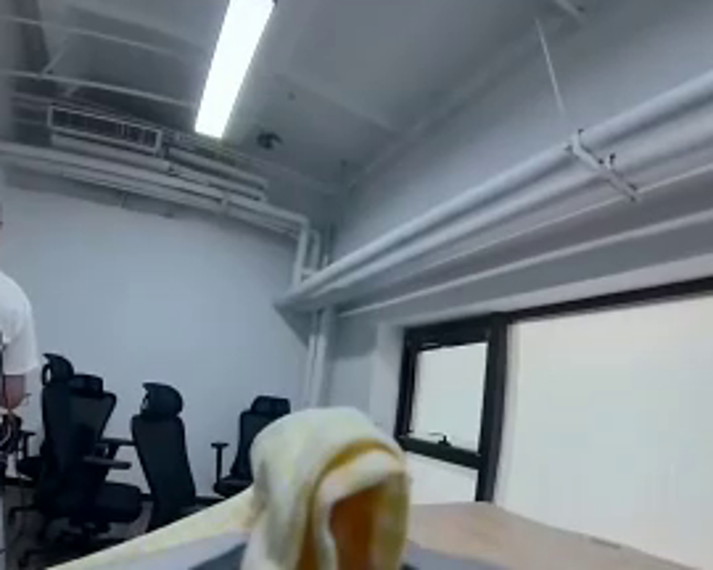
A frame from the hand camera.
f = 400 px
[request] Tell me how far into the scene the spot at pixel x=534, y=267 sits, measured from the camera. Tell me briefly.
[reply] Roughly 2.10 meters.
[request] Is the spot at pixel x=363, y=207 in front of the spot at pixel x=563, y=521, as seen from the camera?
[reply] No.
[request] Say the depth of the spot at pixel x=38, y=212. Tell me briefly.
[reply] 3.01 meters from the camera.
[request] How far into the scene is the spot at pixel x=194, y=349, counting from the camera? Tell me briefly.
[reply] 3.48 meters from the camera.
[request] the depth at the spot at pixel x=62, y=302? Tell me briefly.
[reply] Around 2.97 meters.
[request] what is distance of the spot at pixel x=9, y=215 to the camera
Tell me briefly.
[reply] About 2.85 meters from the camera.
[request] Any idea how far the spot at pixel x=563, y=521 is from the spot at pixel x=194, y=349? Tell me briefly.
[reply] About 3.19 meters apart.
